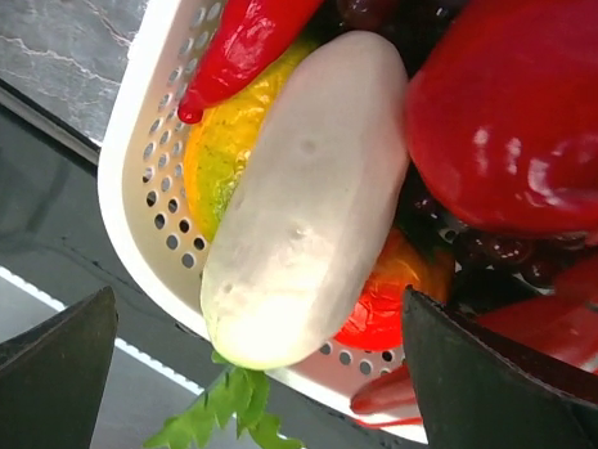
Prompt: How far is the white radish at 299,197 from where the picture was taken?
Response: It's about 15.7cm away.

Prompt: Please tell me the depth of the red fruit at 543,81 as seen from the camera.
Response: It's about 11.7cm away.

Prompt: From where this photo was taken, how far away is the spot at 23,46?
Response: 25.8cm, roughly.

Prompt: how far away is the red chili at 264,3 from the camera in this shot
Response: Roughly 15.1cm from the viewpoint.

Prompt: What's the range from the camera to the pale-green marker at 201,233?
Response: I'd need a view that shows the pale-green marker, and this one doesn't.

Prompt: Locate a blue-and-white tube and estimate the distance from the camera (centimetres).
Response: This image doesn't seem to have a blue-and-white tube in it.

